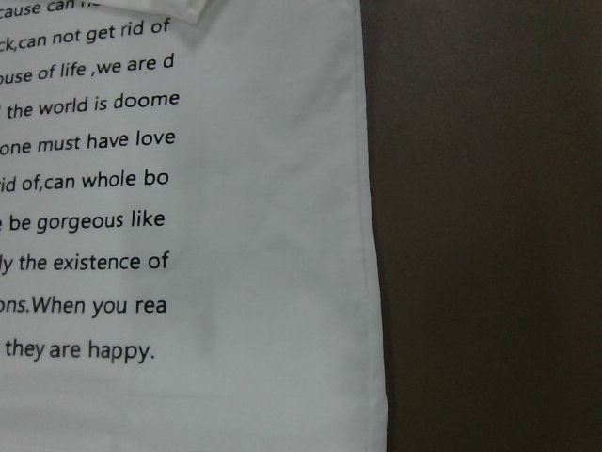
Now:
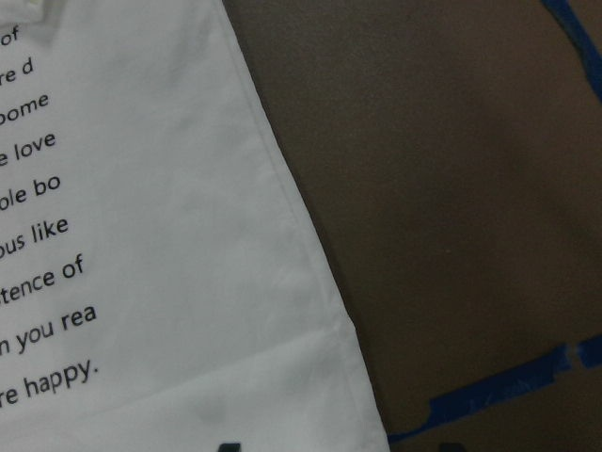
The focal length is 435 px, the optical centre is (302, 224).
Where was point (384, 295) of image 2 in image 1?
[423, 389]
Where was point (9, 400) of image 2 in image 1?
[72, 354]
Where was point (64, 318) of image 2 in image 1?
[138, 302]
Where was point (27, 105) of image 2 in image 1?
[159, 98]
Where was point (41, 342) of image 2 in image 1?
[113, 315]
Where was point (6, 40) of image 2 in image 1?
[156, 28]
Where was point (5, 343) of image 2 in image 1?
[81, 303]
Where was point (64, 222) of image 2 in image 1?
[162, 217]
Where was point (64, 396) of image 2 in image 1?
[120, 369]
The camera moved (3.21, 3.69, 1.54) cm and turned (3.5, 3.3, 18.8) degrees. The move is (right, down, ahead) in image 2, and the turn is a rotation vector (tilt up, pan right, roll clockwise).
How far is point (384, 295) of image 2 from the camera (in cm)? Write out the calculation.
Match in image 1: (423, 389)
Lens distortion: small
Without the rotation = (423, 389) rotated by (-3.5, -3.3, -18.8) degrees = (450, 372)
Shift in y = 372 − 295 = 77 px
Pixels from centre = 372 − 224 = 148 px
Depth = (focal length × move down − pixels from centre × move ahead) / shift = (435 × 3.69 − 148 × 1.54) / 77 = (1605.15 − 227.92) / 77 = 1377.23 / 77 = 17.9 cm
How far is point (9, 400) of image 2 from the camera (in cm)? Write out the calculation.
Match in image 1: (72, 354)
Lens distortion: small
Without the rotation = (72, 354) rotated by (-3.5, -3.3, -18.8) degrees = (95, 463)
Shift in x = 95 − 9 = 86 px
Pixels from centre = 95 − 302 = -207 px
Depth = (focal length × move right − pixels from centre × move ahead) / shift = (435 × 3.21 − (-207) × 1.54) / 86 = (1396.35 − (-318.78)) / 86 = 1715.13 / 86 = 19.9 cm
